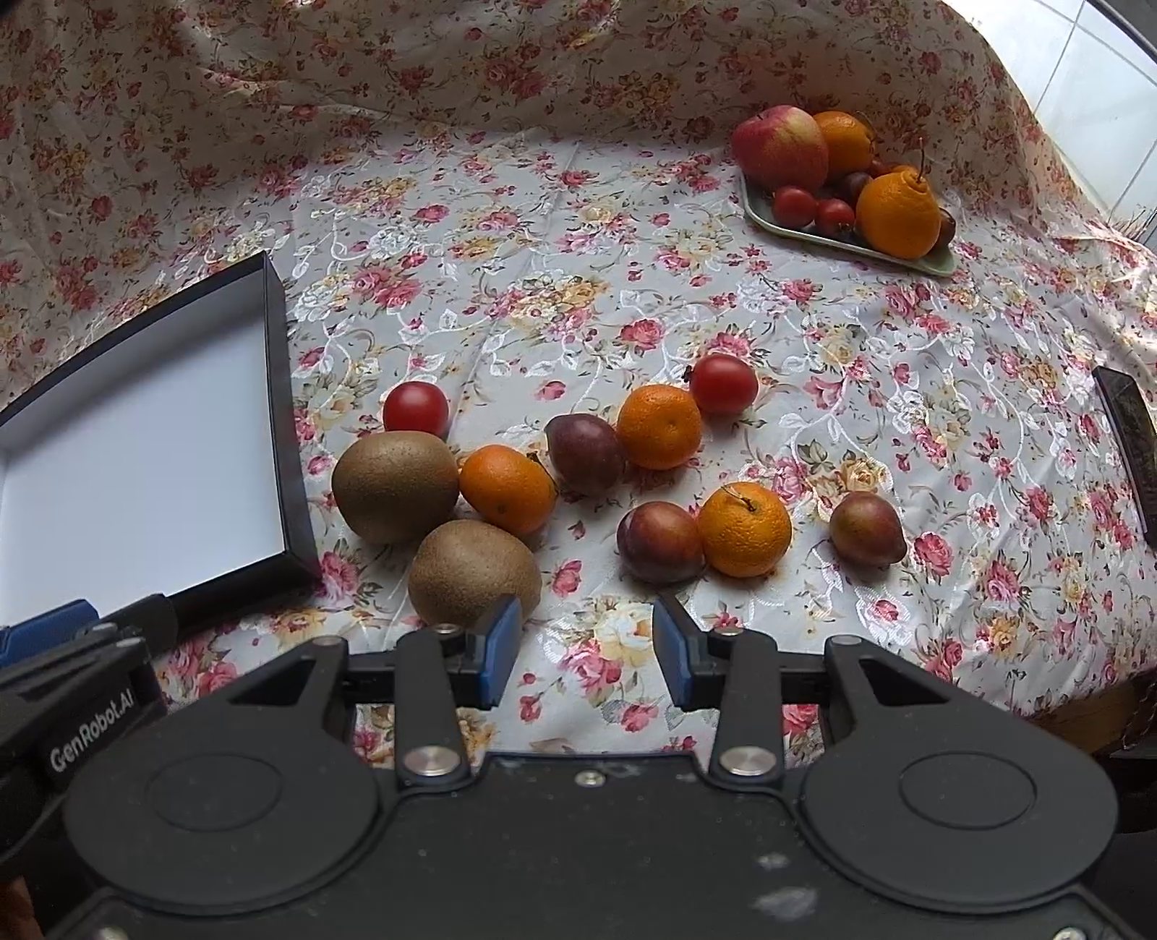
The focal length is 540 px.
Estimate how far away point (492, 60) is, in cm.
34.5
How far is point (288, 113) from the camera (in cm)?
33.8
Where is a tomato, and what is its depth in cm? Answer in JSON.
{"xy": [416, 406], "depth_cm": 24.4}
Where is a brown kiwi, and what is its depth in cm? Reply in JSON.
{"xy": [395, 481], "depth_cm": 20.8}
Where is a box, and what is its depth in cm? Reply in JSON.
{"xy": [150, 461], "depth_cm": 24.9}
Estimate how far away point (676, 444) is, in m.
0.24
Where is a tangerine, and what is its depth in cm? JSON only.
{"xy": [504, 484], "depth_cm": 21.6}
